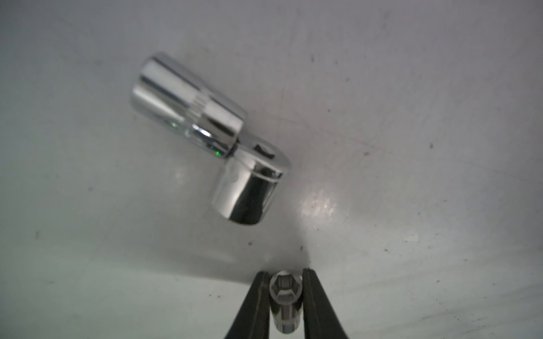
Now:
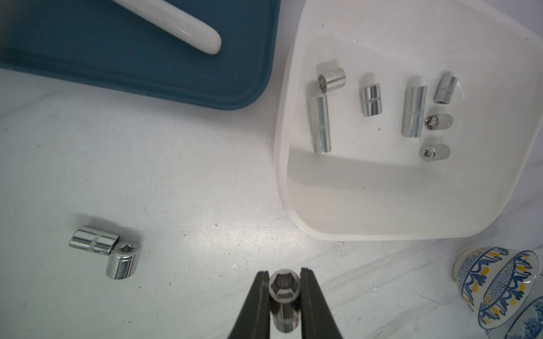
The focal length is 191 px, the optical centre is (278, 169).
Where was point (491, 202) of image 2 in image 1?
out of view
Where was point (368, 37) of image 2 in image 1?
out of view
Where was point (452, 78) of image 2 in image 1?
out of view
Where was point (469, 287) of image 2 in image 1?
out of view
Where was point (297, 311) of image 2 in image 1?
on the gripper
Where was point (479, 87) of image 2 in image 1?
out of view
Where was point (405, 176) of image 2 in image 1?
out of view
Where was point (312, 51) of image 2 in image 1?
out of view
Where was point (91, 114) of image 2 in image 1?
out of view
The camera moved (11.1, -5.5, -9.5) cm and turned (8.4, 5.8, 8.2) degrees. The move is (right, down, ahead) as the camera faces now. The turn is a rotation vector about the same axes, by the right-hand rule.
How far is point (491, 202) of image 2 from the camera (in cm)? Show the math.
Same point in image 1: out of view, so can't triangulate
Depth by eye ≈ 19.4 cm
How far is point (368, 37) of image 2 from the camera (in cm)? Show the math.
Same point in image 1: out of view, so can't triangulate
Depth by eye ≈ 16.3 cm
